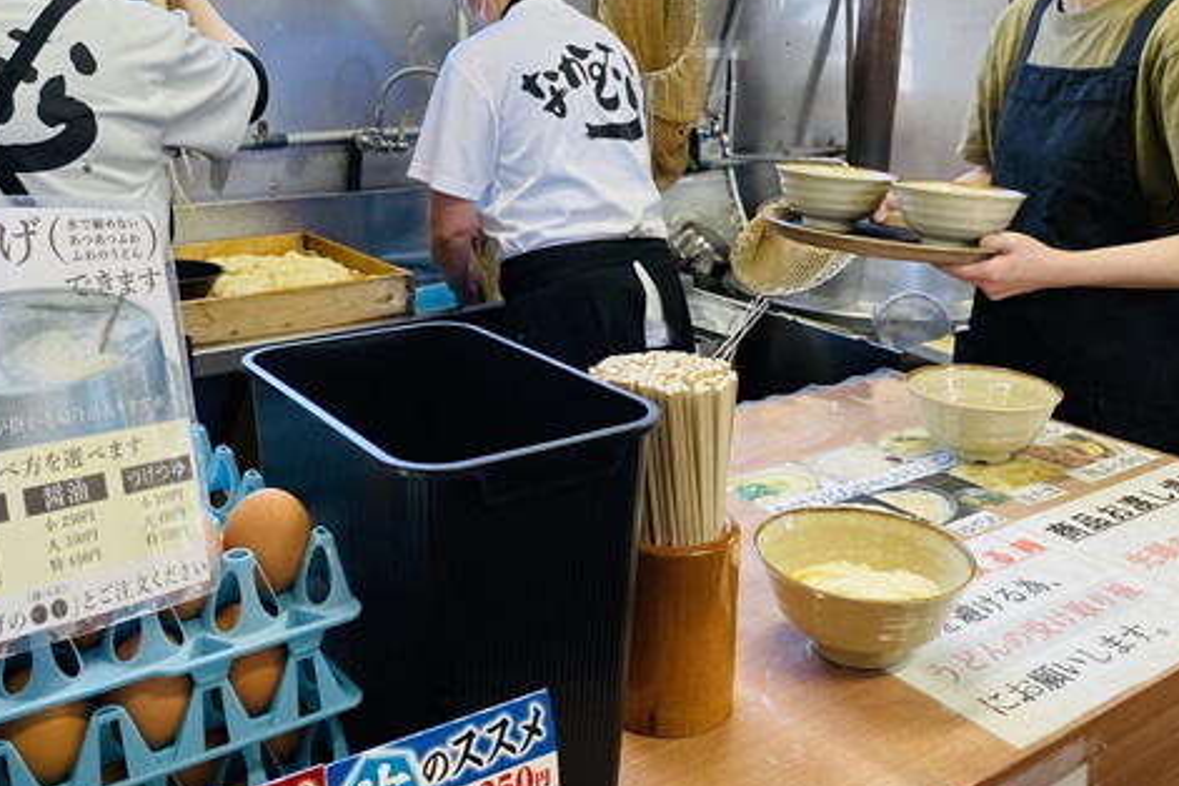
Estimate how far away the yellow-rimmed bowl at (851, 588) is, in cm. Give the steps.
Edge pixels: (761, 564), (975, 564)
True span ≈ 21.2 cm
Apparent span = 975 − 761 = 214 px
Focal length ≈ 1070 px
Distance from the camera = focal length × true span ÷ apparent span = 1070 × 21.2 ÷ 214 = 106.0 cm
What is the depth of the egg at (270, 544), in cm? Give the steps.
Edge pixels: (232, 509), (300, 569)
True span ≈ 6.5 cm
Apparent span = √((300 − 232)² + (569 − 509)²) = 91 px
Distance from the camera = focal length × true span ÷ apparent span = 1070 × 6.5 ÷ 91 = 76.4 cm
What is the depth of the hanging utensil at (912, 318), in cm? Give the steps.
Edge pixels: (871, 322), (951, 322)
True span ≈ 19.6 cm
Apparent span = 951 − 871 = 80 px
Distance from the camera = focal length × true span ÷ apparent span = 1070 × 19.6 ÷ 80 = 262.1 cm
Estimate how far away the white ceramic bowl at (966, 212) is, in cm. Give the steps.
Edge pixels: (891, 193), (1020, 207)
True span ≈ 17.8 cm
Apparent span = √((1020 − 891)² + (207 − 193)²) = 130 px
Distance from the camera = focal length × true span ÷ apparent span = 1070 × 17.8 ÷ 130 = 146.5 cm
